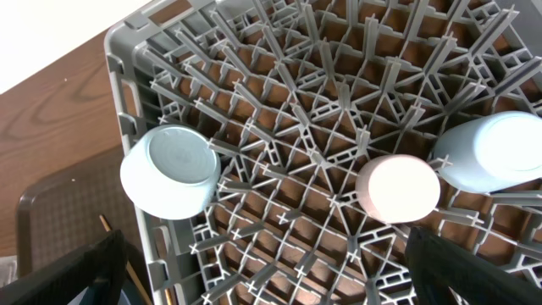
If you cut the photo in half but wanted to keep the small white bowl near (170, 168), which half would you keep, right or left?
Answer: left
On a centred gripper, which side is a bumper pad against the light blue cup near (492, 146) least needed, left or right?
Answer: left
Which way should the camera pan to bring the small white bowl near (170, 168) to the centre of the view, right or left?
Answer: left
